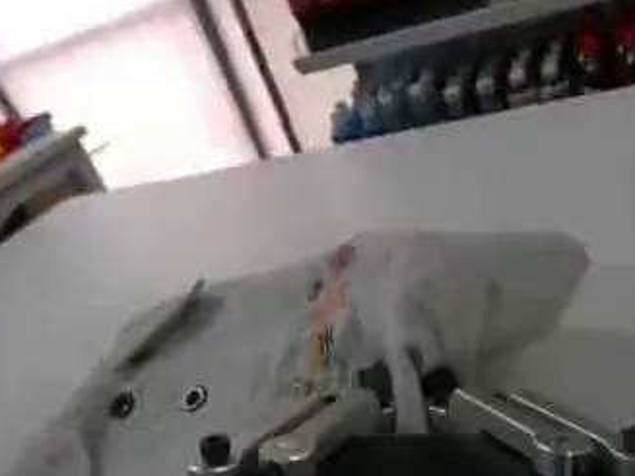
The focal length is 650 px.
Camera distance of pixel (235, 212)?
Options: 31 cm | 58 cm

58 cm

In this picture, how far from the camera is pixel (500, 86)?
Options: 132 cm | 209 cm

132 cm

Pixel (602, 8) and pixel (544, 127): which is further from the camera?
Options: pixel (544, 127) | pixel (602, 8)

pixel (602, 8)

